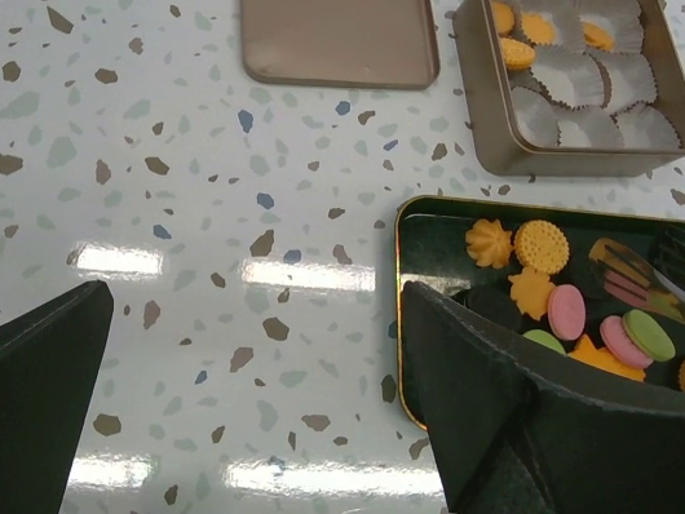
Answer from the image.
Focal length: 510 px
Counting everything to the gripper's right as seen by the camera, is the orange cookie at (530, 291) one of the things counted?
yes
Sorting detections by x descending, would the orange cookie come after or before an object sitting exactly at the image centre?
before
